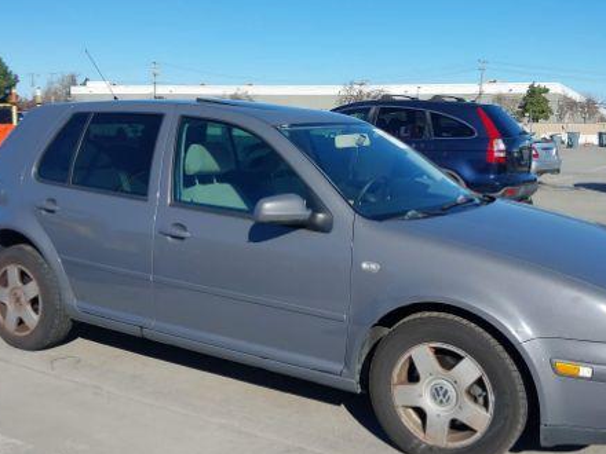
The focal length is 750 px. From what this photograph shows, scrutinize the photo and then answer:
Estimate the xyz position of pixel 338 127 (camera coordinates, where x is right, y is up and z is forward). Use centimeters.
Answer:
(21, 61, 455)

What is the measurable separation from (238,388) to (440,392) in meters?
1.44

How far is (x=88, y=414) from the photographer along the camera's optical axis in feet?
13.6

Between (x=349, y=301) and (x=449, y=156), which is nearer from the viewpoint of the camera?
(x=349, y=301)

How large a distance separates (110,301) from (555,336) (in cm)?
263

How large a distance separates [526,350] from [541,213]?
131 centimetres

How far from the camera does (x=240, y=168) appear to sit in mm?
4263

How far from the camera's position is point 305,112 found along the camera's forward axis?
15.5 ft

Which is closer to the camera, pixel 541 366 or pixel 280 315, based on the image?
pixel 541 366

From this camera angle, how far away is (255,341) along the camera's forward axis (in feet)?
13.1

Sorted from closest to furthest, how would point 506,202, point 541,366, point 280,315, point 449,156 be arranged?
1. point 541,366
2. point 280,315
3. point 506,202
4. point 449,156

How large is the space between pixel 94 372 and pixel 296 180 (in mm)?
1889

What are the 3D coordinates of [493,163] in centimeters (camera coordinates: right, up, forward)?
(248, 83, 967)

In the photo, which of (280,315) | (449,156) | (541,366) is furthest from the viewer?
(449,156)

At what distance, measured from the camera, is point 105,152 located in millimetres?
4763

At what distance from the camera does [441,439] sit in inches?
137

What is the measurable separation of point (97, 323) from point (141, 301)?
1.65ft

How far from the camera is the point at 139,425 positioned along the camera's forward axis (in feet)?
13.1

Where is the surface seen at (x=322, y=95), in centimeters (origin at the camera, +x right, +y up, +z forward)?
(193, 1268, 7222)

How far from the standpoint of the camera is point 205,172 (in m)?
4.36

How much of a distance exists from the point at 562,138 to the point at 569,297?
5106cm

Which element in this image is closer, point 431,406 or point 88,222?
point 431,406

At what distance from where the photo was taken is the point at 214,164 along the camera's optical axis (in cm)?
438
